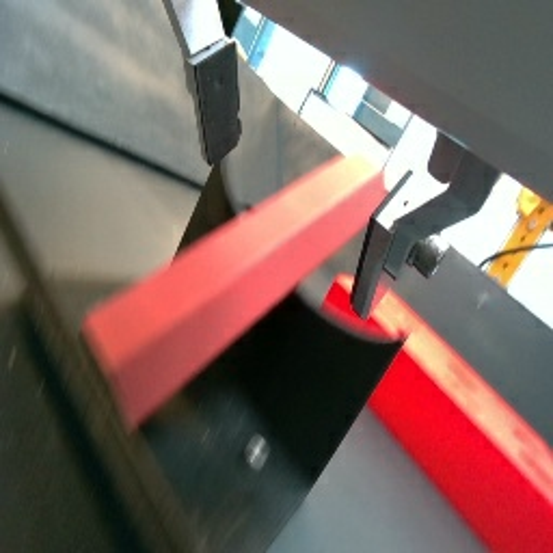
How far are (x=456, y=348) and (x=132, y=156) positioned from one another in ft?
1.582

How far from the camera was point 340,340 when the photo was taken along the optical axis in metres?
0.149

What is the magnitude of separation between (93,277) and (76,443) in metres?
0.073

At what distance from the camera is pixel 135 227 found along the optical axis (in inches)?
9.52

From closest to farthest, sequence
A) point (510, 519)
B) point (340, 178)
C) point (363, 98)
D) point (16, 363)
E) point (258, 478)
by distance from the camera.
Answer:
point (16, 363), point (258, 478), point (340, 178), point (510, 519), point (363, 98)

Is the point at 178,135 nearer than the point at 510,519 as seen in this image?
No

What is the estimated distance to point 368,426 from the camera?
0.840 ft

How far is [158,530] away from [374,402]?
218 millimetres

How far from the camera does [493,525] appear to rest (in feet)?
0.775

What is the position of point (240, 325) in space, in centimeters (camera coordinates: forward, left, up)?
(12.5, 1.1, -1.4)

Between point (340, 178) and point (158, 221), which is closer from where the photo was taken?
point (340, 178)

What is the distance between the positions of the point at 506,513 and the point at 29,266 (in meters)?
0.310

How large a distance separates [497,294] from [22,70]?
597 mm

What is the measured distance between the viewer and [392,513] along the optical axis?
7.67 inches

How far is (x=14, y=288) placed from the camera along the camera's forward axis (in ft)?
0.443

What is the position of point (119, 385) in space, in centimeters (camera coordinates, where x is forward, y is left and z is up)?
(9.6, 4.3, -2.3)

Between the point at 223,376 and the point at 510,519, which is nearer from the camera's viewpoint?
the point at 223,376

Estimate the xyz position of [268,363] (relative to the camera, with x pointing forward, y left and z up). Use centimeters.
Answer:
(16.6, 0.1, -3.2)

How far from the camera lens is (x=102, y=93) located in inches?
12.40

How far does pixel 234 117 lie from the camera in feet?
0.529

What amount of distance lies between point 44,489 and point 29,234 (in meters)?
0.110

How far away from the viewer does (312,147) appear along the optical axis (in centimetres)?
63.8

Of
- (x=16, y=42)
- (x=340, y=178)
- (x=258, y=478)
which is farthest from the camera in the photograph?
(x=16, y=42)
